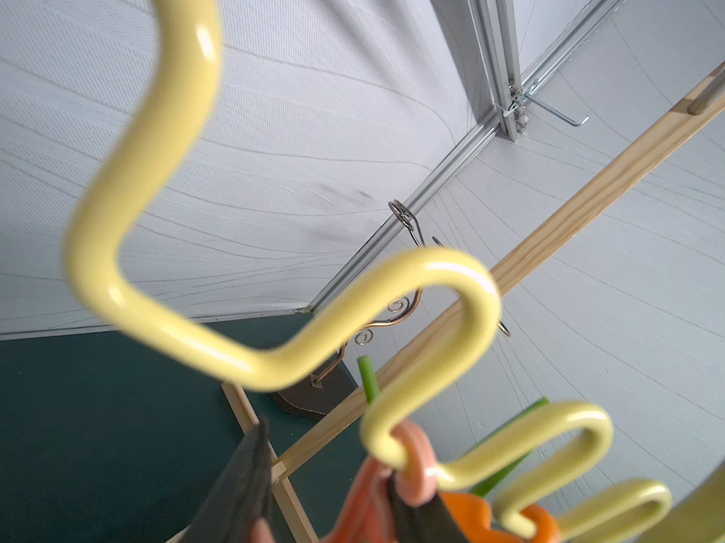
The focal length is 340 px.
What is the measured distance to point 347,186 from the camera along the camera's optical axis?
1.806 ft

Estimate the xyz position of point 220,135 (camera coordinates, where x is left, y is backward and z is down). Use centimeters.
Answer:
(14.7, -33.0, -13.2)

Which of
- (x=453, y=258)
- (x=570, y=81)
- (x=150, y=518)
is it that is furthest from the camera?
(x=570, y=81)

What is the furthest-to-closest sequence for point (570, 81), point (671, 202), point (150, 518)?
point (570, 81) → point (671, 202) → point (150, 518)

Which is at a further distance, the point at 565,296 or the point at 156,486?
the point at 565,296

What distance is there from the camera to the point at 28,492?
26.6 cm

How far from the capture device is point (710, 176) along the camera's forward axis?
56.6cm

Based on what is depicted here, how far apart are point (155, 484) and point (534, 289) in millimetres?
643

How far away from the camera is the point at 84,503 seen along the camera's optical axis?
0.952ft

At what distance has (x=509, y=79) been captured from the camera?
501mm

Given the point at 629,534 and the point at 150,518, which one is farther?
the point at 150,518

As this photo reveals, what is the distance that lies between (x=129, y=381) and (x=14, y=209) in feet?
0.710

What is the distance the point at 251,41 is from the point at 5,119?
192mm

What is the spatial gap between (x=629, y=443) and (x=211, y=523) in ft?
2.381

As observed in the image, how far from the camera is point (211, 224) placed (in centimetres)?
41.4

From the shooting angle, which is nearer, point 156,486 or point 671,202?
point 156,486

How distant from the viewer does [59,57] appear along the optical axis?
0.204 metres

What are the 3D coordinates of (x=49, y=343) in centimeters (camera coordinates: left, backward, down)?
(34.3, -33.9, 7.5)

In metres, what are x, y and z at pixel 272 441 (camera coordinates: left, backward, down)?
(0.131, -0.483, 0.226)

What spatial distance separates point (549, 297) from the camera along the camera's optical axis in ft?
2.142

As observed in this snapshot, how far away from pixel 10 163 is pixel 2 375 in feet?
0.660

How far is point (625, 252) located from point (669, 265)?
0.056m

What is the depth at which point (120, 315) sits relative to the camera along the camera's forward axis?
0.057 m
